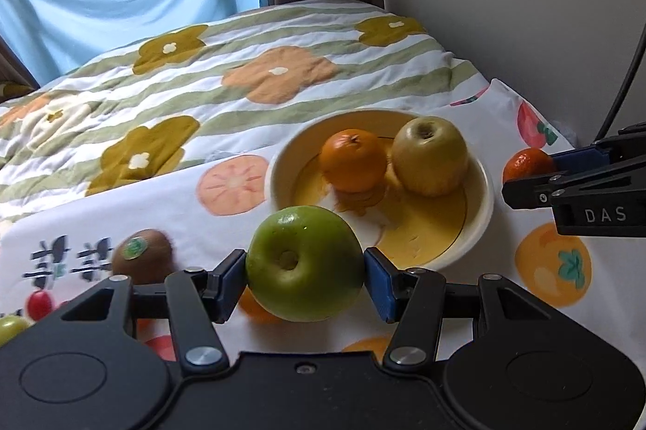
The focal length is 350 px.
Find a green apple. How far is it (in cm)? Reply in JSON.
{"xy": [304, 262], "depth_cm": 12.5}
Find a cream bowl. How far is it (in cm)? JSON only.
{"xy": [486, 202], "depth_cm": 26.1}
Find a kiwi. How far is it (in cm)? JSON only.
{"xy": [143, 256], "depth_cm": 25.5}
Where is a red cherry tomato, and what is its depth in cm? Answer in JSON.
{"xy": [40, 304], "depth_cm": 23.7}
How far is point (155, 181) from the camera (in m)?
0.366
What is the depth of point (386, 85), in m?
0.768
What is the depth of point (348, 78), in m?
0.818
